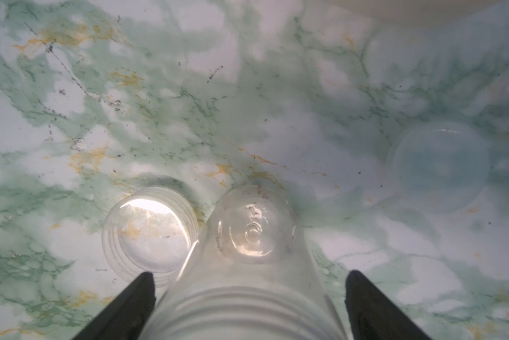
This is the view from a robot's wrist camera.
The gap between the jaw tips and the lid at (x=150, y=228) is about 10.6 centimeters.
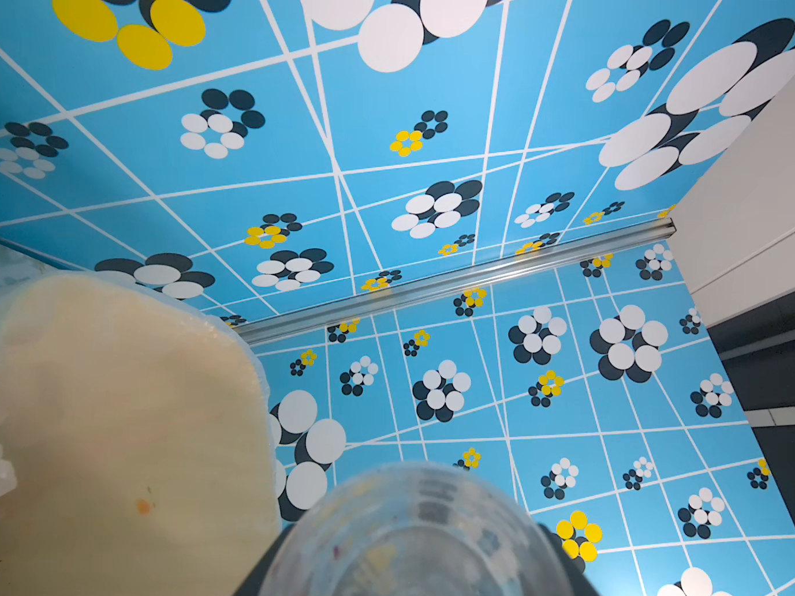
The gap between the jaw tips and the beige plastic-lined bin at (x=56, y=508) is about 34.8 centimeters.
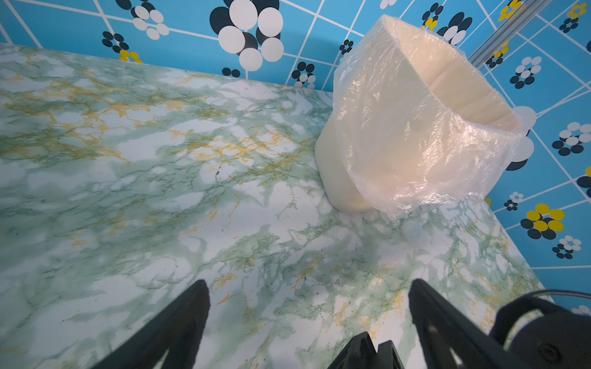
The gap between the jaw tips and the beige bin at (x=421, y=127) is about 20.0 centimeters.
